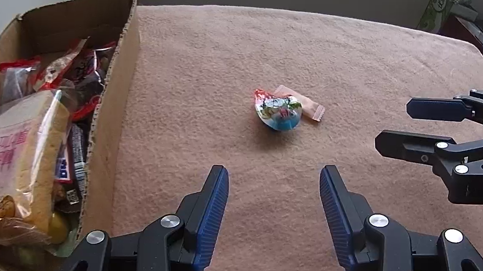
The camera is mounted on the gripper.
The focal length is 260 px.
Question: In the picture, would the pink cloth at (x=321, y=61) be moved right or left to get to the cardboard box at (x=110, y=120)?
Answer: left

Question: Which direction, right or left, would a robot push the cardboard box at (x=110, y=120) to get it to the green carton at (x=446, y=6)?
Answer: right

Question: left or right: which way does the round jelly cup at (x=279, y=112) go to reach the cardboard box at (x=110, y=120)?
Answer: left

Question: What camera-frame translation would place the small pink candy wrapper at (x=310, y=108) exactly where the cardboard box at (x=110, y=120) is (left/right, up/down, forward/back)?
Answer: 14.0 cm to the left, 0.7 cm down and 8.6 cm back

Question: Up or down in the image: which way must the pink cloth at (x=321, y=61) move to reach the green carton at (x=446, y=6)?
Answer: up

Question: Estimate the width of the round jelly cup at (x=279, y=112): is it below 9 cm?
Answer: yes

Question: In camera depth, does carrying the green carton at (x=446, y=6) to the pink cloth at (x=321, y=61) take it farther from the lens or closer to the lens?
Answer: closer

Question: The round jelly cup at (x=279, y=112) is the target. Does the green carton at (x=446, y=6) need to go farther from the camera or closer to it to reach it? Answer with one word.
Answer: closer

